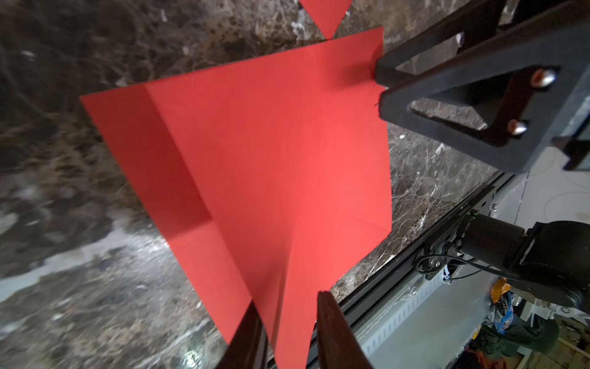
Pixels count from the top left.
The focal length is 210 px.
Input: what depth is point 346,225 at
I need it in centimeters.
Output: Approximately 19.5 centimetres.
Input: For this image, determine the depth of point 66,137. I need it in centimeters.
Output: It's roughly 8.7 centimetres from the lens.
Input: Any idea how far point 92,110 is from point 125,337? I need it in centimeters.
Output: approx 11.9 centimetres
Input: What's the camera's distance to point 149,178? I need it in centimeters.
Output: Somewhere near 10.6 centimetres.
Input: Is point 344,338 nearer to the point the photo was taken from than point 337,13? (Y/N)
Output: Y
Input: What is the depth value of point 125,337? I need it in centimeters.
Output: 12.1 centimetres.
Input: Give me the direct distance from point 66,137 to point 337,13. I need it in centimeters.
Output: Straight line: 15.8 centimetres.
Input: Measure the straight-line distance from point 149,178 to point 346,225. I need it in centimeters.
Output: ~15.7 centimetres
